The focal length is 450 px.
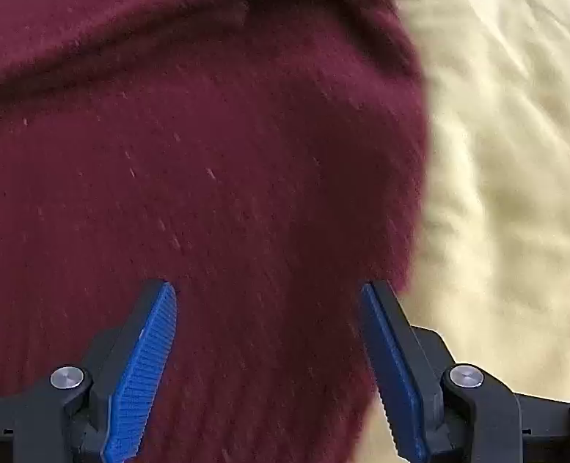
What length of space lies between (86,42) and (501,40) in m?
0.23

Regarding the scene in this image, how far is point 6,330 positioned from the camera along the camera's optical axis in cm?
17.9

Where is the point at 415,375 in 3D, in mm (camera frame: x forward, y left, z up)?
(79, -24, -27)

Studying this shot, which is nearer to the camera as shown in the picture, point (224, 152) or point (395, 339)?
point (395, 339)

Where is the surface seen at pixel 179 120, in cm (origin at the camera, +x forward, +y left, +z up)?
(20.9, 5.1, 5.3)

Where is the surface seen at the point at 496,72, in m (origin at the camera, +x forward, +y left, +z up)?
(0.208, -0.111, 0.079)

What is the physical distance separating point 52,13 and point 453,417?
0.962ft

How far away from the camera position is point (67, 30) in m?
0.22

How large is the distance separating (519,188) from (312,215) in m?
0.10

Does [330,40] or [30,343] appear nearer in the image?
[30,343]

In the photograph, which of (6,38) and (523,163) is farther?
(6,38)

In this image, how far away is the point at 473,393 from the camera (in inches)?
2.88

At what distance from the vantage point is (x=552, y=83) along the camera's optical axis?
204 mm

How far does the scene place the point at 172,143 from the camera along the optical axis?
20.5 centimetres

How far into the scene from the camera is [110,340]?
90mm

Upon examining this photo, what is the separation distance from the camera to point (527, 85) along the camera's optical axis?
20.5 cm

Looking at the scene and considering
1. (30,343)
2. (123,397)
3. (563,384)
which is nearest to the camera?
(123,397)

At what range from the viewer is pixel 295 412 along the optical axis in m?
0.16

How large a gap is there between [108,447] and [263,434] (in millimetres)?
99

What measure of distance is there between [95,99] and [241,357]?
0.505 feet

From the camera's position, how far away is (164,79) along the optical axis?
22.0 cm

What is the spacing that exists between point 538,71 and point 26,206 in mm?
278

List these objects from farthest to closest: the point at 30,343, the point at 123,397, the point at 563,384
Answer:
the point at 30,343, the point at 563,384, the point at 123,397
